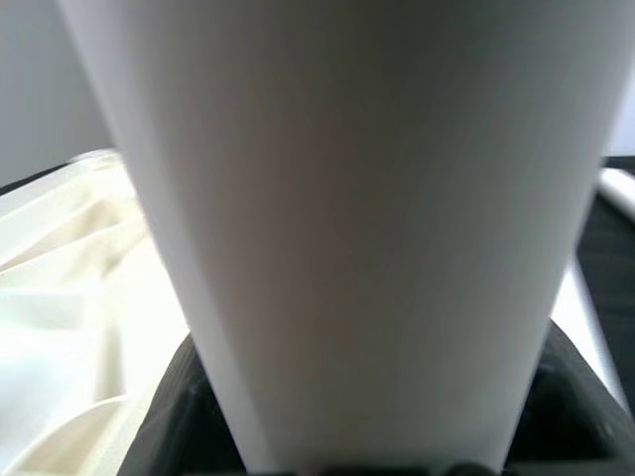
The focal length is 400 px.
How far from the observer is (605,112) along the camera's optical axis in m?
0.044

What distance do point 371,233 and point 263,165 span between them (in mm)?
14

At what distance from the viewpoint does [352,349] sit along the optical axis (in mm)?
51

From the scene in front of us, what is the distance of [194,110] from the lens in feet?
0.131

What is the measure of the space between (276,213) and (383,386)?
0.029 meters

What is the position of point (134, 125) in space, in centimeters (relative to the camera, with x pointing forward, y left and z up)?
(4.4, 2.0, 1.2)

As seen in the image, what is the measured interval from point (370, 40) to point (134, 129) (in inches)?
1.07

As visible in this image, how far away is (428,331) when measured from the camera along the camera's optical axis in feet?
0.165

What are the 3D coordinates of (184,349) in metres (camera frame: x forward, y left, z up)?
(0.069, 0.023, -0.020)

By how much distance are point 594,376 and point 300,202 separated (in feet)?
0.182

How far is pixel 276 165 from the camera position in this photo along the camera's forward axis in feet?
0.133

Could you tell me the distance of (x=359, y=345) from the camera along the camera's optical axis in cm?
5.1

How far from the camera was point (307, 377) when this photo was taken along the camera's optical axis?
5.5cm

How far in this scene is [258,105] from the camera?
38 millimetres

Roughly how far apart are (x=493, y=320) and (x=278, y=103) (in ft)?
0.126

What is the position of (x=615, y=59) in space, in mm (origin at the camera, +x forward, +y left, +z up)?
(40, -30, 17)

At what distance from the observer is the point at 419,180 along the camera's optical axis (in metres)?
0.041
